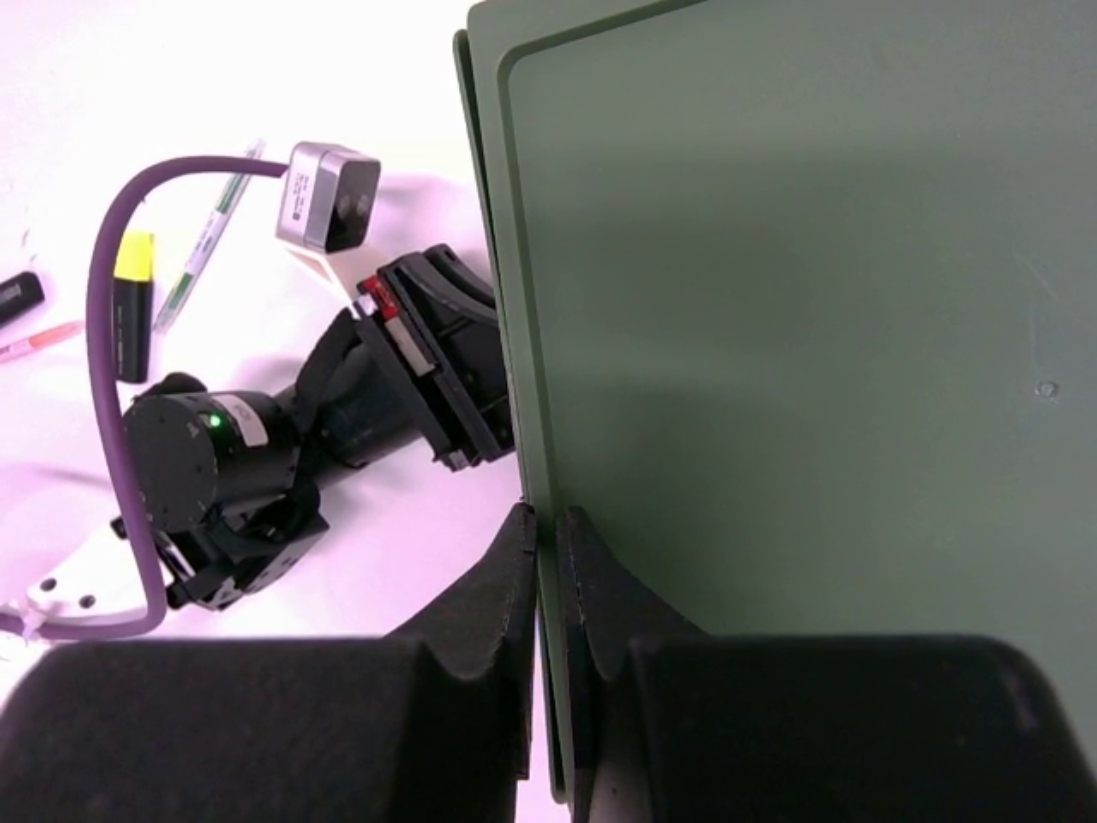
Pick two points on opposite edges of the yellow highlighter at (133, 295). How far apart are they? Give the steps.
Actual size ≈ 10.3 cm
Edge pixels: (133, 232), (133, 383)
Apparent size = 383 - 232 = 151 px
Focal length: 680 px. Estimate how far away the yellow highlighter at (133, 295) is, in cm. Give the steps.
Depth = focal length · actual size / apparent size = 680 · 10.3 / 151 = 46.4 cm
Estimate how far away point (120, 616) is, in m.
0.333
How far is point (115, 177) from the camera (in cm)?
46.2
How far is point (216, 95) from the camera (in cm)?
42.6
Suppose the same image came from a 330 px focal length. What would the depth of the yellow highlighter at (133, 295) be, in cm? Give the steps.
Depth = focal length · actual size / apparent size = 330 · 10.3 / 151 = 22.5 cm
